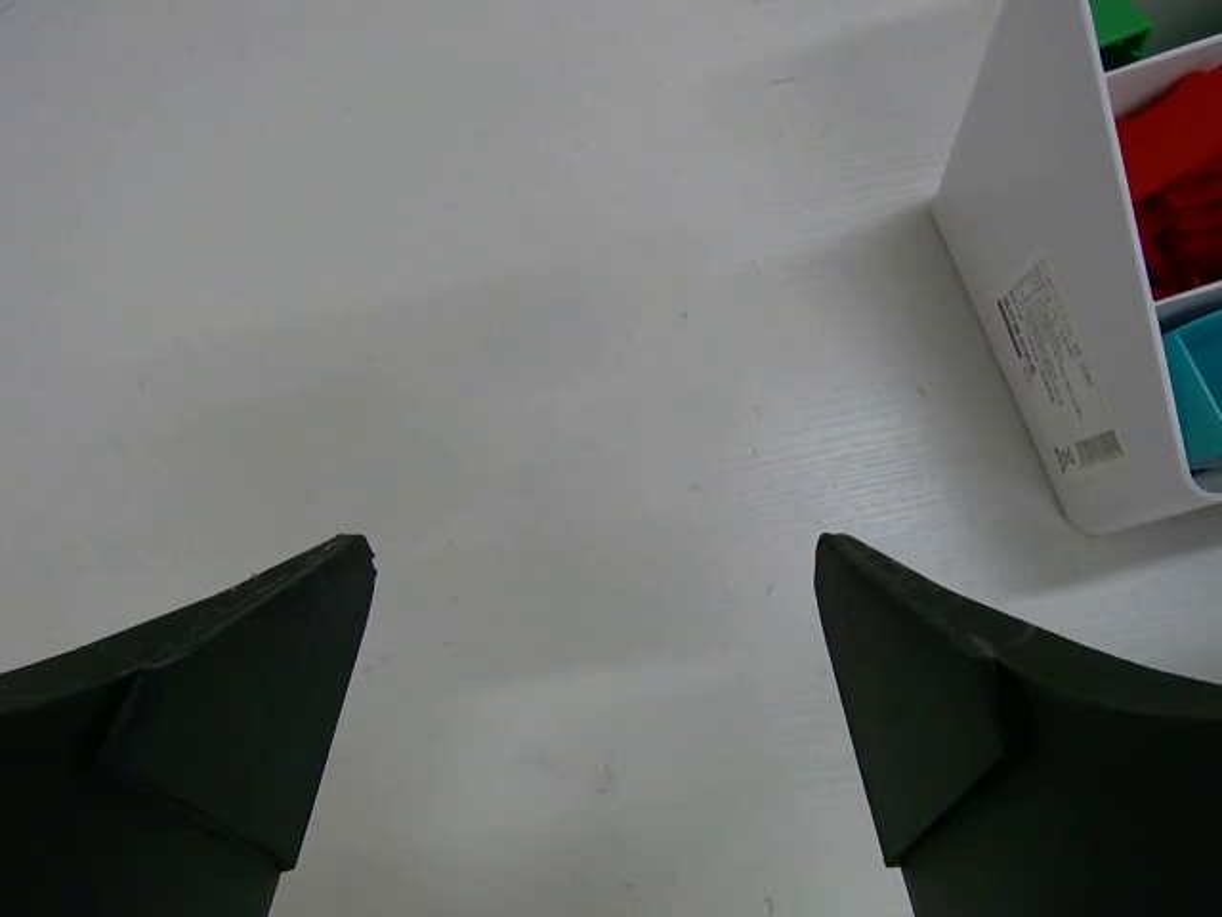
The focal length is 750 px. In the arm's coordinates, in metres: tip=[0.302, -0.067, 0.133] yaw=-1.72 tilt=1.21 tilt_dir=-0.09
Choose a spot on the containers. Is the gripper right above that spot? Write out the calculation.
Containers: at (1051, 306)
Going straight down, the gripper lands at: (651, 620)
Offset right in the image ≈ 0.127 m
Offset up in the image ≈ 0.084 m
Image right, in the arm's axes = (cos(yaw), sin(yaw)) = (cos(-1.72), sin(-1.72)) = (-0.149, -0.989)
Image up, in the arm's axes = (-sin(yaw), cos(yaw)) = (0.989, -0.149)
Move = offset right · image right + offset up · image up = 0.127 · (-0.149, -0.989) + 0.084 · (0.989, -0.149) = (0.064, -0.138) m
Target = tip + move = (0.302, -0.067) + (0.064, -0.138) = (0.366, -0.205) m
Length of the move = √(0.064² + (-0.138)²) = 0.152 m
Lined up (within 0.02 m)? 0.152 ≥ 0.02, so no
